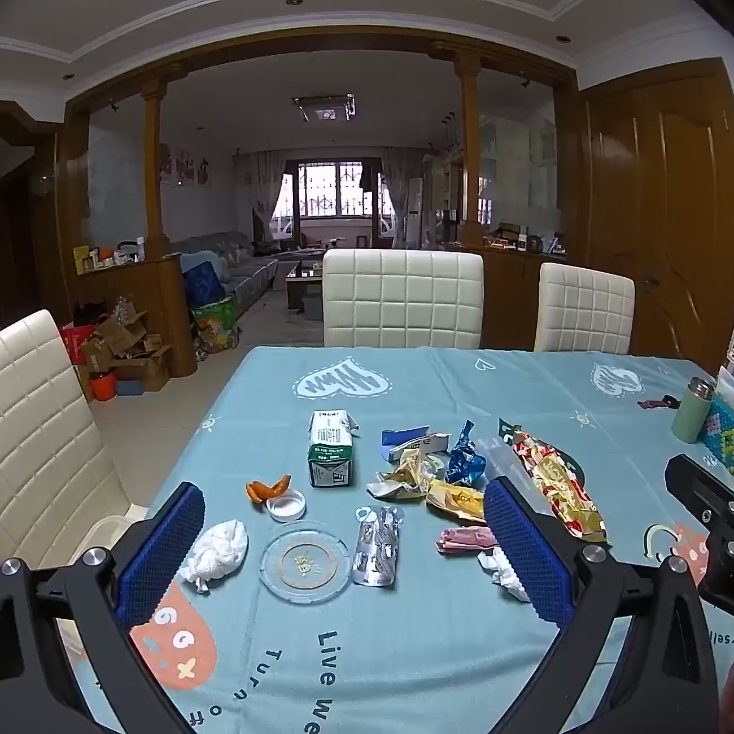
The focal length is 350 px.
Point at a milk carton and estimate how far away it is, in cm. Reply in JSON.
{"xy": [331, 457], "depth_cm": 36.9}
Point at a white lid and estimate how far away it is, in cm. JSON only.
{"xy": [286, 505], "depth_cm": 34.6}
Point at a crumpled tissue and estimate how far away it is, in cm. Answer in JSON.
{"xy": [221, 550], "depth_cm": 27.4}
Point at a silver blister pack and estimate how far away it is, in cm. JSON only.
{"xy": [376, 545], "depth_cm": 30.4}
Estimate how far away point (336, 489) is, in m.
0.376
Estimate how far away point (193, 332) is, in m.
2.527
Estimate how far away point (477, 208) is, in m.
1.811
